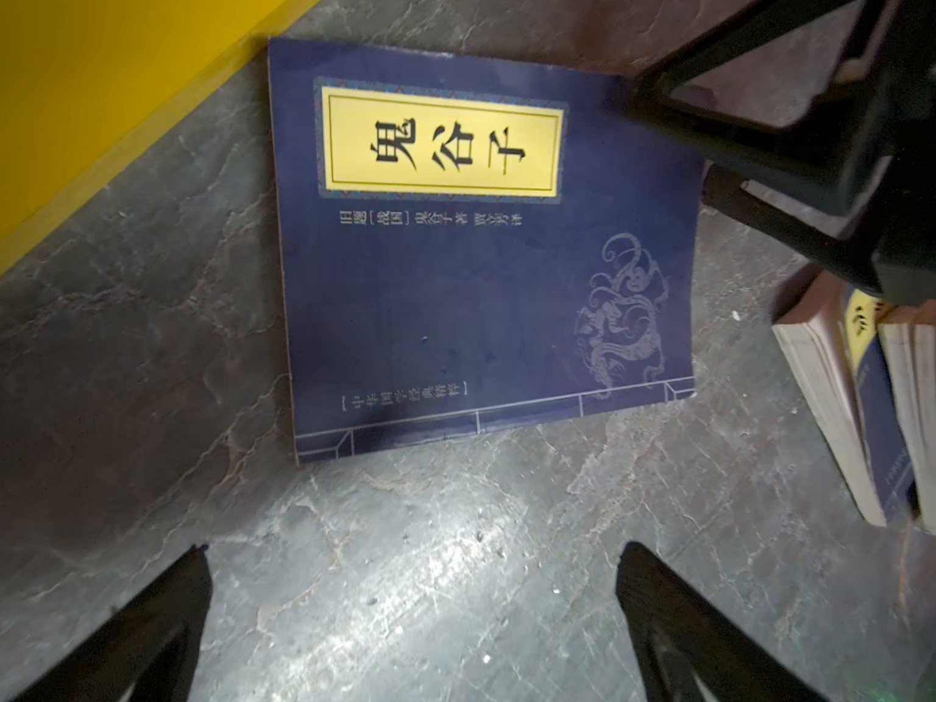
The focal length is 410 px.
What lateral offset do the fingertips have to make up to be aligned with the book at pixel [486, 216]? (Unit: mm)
30 mm right

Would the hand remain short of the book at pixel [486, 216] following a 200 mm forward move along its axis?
No

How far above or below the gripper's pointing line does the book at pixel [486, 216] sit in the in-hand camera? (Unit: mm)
54 mm up

